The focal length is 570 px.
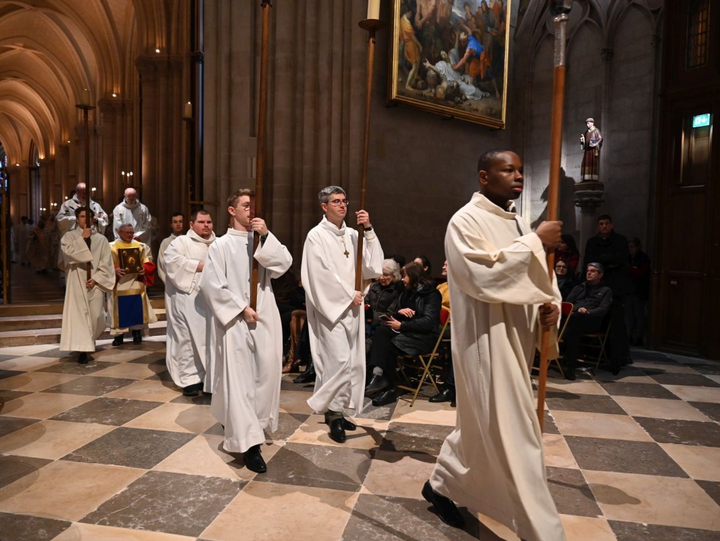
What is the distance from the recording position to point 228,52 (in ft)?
26.9

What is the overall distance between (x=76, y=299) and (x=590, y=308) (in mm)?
5785

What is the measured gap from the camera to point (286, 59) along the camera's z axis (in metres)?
8.05

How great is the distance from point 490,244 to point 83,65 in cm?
2479

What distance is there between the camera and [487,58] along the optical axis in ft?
31.8

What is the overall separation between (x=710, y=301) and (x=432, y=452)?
539 centimetres

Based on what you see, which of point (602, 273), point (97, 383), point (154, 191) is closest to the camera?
point (97, 383)

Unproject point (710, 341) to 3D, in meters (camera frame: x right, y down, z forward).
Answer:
(4.47, 0.90, 7.19)

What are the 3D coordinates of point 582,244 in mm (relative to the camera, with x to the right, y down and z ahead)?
(4149, -479, 10542)

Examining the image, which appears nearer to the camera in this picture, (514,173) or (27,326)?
(514,173)

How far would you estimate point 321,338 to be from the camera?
4.06m

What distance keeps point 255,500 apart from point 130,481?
76 cm

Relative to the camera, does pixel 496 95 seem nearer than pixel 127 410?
No

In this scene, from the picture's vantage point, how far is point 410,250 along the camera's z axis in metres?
9.25

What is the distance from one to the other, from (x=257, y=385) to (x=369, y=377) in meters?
1.90

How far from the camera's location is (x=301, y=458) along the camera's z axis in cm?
353

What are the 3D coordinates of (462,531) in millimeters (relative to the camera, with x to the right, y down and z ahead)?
(476, 1205, 2620)

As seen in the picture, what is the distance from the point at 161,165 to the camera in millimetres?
14547

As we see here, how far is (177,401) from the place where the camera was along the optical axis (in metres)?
4.86

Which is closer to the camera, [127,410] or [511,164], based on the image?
[511,164]

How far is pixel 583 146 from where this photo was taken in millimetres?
10066

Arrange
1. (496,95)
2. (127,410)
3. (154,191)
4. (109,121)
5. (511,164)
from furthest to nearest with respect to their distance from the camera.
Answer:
(109,121) → (154,191) → (496,95) → (127,410) → (511,164)

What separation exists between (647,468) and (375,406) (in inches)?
82.1
